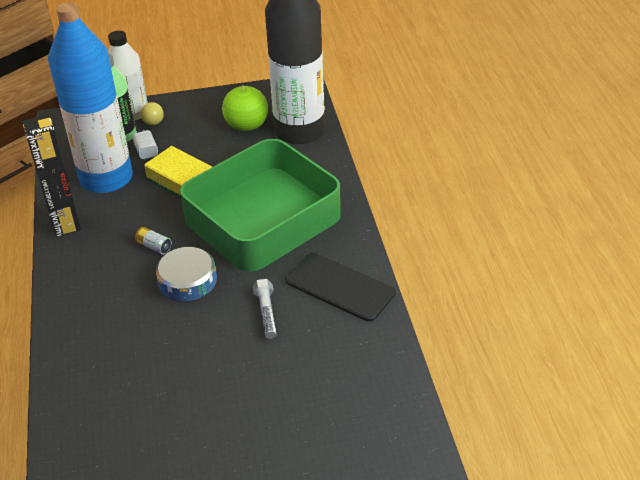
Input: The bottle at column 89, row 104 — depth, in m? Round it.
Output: 1.5
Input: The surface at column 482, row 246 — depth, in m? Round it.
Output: 2.4
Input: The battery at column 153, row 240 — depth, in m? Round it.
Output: 1.5
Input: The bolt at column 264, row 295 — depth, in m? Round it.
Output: 1.4
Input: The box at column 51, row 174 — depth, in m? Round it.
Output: 1.4
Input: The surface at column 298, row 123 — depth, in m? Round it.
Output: 1.6
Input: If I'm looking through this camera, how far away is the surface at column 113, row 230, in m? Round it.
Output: 1.5
